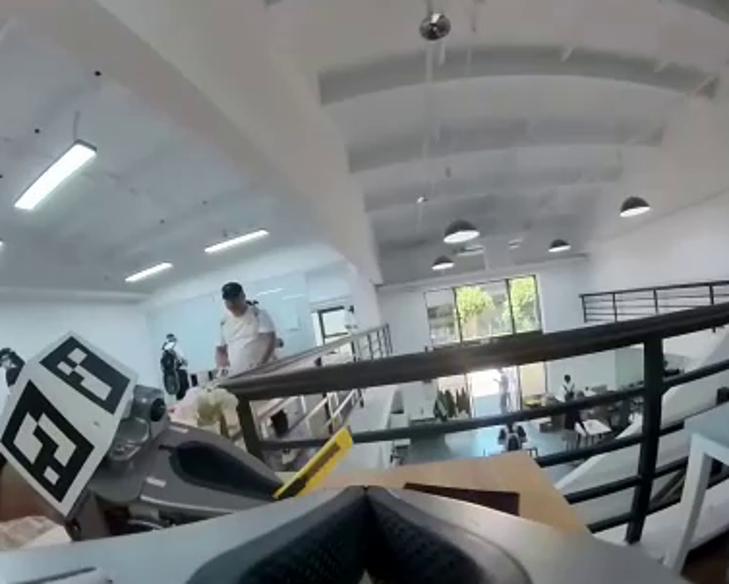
Question: checking depth order, the spot at pixel x=414, y=138 or the spot at pixel x=250, y=246 nearer the camera?
Answer: The spot at pixel x=414, y=138

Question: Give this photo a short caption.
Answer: Upper floor overlooking a bright, open workspace

Question: what depth is the spot at pixel x=521, y=126 at
Give it in feet. Round it.
Answer: 13 feet

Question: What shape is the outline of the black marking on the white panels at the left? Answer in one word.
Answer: Square

Question: Where along the depth axis is the spot at pixel x=130, y=190, counting from the camera? Give it in feet. Round it.
Answer: 12 feet

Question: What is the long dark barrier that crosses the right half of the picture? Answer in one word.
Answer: Railing

Question: I need to know if the strip at pixel x=316, y=463 is closer than 0.3 feet to the camera.
Answer: No

